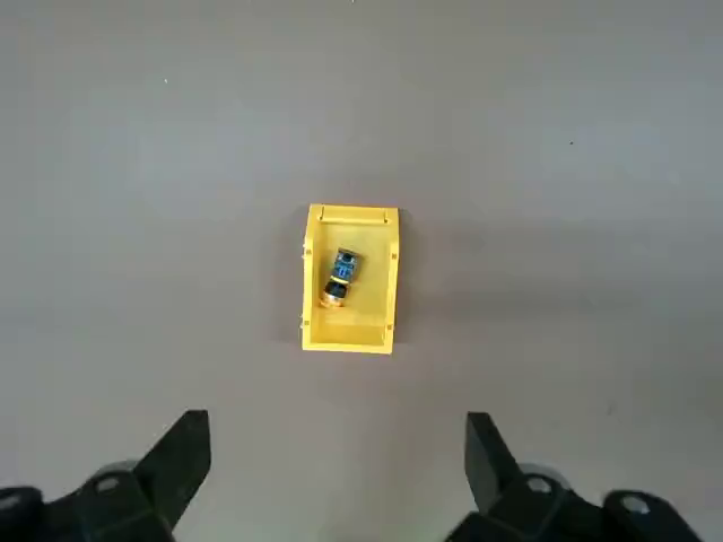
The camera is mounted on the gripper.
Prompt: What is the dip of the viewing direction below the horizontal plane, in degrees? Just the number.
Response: 79

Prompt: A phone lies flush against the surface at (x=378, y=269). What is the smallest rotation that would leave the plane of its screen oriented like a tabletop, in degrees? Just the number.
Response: 2

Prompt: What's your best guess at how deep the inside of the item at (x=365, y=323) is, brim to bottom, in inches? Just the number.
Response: 2.7

